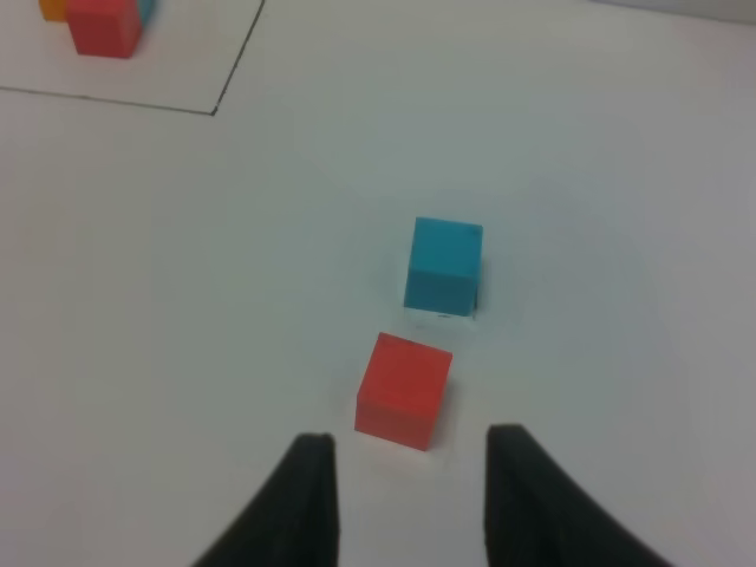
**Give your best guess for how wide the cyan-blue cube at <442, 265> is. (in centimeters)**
4.2 cm

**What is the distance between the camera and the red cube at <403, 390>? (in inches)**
14.3 in

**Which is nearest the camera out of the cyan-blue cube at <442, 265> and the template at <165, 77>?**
The cyan-blue cube

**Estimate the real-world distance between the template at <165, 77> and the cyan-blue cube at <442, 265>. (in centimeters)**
28.5 cm

